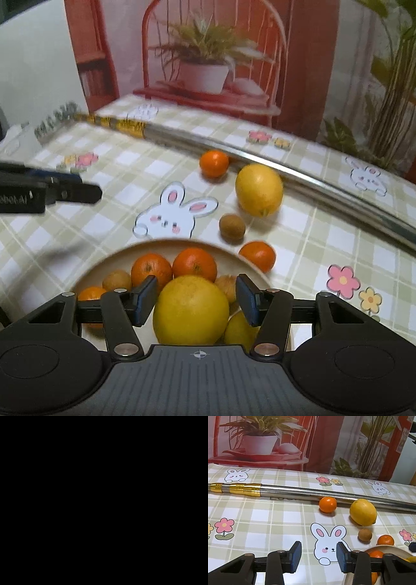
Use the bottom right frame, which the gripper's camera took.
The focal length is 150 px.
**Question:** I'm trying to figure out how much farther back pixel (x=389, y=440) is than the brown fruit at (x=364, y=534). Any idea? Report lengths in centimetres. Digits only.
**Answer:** 33.3

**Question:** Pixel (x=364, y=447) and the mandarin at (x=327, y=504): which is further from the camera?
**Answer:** pixel (x=364, y=447)

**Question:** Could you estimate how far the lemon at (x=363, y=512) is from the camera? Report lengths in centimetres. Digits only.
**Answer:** 27.1

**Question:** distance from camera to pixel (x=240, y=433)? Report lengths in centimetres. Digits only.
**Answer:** 46.3

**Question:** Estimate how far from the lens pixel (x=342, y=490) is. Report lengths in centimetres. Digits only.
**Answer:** 38.9

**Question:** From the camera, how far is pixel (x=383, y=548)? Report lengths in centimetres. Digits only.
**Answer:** 22.4

